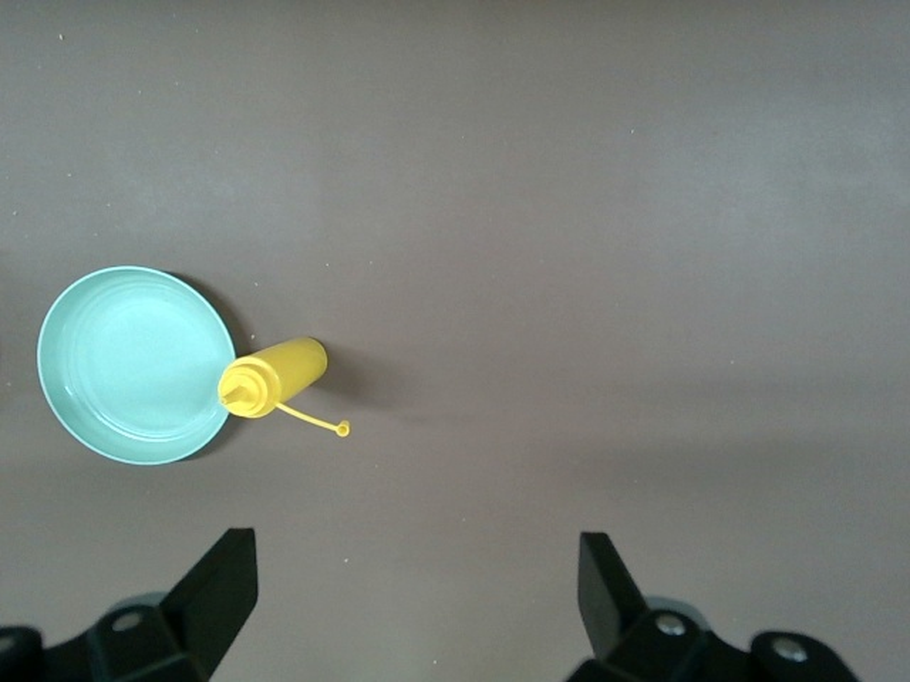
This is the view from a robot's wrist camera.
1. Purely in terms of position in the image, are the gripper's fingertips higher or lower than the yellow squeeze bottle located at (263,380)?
Lower
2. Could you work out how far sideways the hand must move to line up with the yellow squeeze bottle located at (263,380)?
128 millimetres left
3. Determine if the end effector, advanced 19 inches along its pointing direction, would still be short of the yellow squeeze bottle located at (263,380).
Nope
